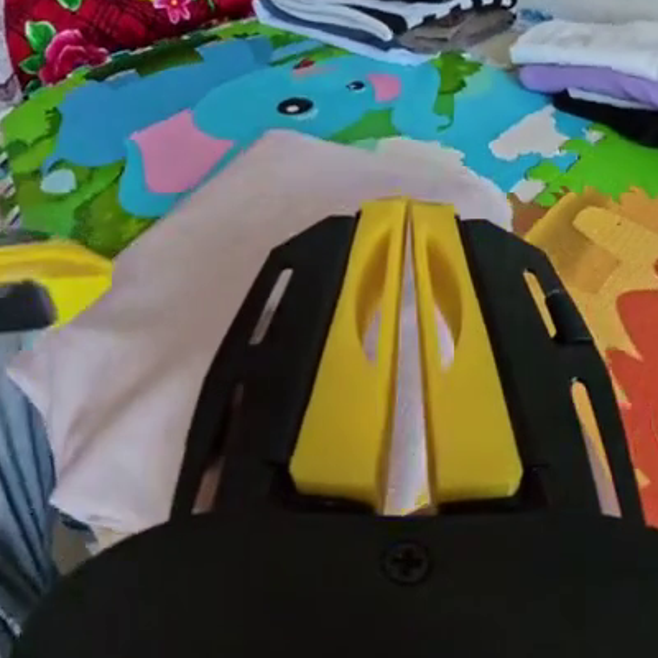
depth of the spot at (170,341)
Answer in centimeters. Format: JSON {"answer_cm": 33.8}
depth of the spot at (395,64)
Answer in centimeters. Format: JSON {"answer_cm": 64.9}
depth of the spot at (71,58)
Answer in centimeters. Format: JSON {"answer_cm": 66.4}
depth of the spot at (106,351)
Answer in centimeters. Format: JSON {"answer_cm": 34.3}
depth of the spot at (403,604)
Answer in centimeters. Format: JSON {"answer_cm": 5.0}
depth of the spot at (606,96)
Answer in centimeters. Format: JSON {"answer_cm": 49.0}
